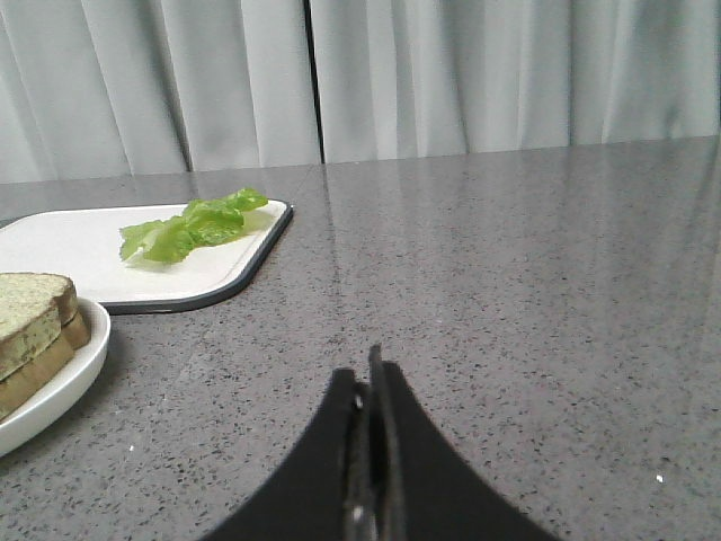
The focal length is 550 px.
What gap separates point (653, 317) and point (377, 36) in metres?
0.52

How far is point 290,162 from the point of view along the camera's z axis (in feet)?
2.60

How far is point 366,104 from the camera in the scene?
2.473ft

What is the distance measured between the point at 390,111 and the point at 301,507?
2.331 feet

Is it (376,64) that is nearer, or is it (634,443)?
(634,443)

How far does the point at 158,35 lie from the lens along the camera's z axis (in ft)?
2.45

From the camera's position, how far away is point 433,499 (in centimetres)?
6.8

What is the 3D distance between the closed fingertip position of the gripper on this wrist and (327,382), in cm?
17.9

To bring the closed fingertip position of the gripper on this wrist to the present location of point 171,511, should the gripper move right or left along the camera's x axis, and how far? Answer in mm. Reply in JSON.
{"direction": "left", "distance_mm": 76}

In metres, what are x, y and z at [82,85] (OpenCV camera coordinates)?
(-0.376, -0.236, 0.767)

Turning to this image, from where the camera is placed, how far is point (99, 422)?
0.914ft

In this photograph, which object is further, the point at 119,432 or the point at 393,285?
the point at 393,285

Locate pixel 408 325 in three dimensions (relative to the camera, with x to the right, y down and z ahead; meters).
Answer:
(0.031, 0.041, 0.339)

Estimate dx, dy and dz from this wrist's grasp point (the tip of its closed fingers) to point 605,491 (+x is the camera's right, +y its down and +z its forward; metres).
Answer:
(0.091, 0.057, 0.095)

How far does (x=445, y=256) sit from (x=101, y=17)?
581 millimetres

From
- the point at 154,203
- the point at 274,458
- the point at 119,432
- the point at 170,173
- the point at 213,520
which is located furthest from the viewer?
the point at 170,173

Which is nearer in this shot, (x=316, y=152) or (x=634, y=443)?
(x=634, y=443)

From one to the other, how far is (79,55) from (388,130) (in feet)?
1.40

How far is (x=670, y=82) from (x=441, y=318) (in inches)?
21.89

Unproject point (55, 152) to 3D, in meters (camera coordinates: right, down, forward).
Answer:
(-0.434, -0.151, 0.807)

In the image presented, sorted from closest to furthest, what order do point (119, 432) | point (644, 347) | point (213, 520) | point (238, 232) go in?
point (213, 520) < point (119, 432) < point (644, 347) < point (238, 232)

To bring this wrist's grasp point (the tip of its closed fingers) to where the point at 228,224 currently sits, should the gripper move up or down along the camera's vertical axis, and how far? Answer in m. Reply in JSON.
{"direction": "up", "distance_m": 0.061}

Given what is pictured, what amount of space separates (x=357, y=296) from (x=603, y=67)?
20.15 inches

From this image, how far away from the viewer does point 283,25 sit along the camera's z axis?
2.348 feet

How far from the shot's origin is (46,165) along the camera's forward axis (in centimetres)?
81.3

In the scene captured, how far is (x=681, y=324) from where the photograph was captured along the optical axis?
1.030 feet

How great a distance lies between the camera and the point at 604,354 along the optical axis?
29.4 centimetres
